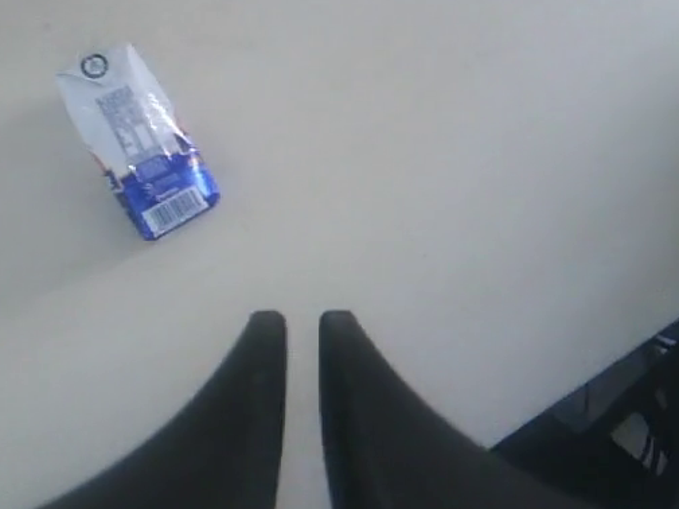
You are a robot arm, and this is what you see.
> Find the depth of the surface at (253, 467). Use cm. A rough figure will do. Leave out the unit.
8
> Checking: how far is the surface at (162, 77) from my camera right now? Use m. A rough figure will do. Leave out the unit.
0.41
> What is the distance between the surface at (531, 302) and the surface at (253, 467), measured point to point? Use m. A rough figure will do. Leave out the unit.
0.41
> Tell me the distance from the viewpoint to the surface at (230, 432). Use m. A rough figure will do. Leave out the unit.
0.08
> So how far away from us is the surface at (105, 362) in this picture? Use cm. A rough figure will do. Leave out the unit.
39
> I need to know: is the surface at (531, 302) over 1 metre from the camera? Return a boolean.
False
